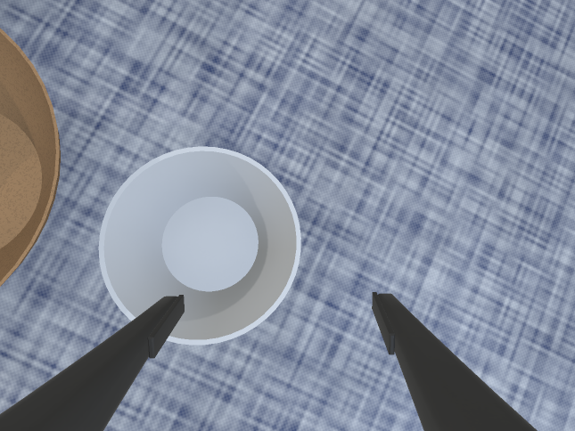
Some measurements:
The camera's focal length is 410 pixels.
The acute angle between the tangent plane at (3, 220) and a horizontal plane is 0 degrees.
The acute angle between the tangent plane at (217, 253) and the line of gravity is 90 degrees.
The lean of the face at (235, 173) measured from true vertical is 25 degrees.
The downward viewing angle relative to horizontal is 84 degrees.
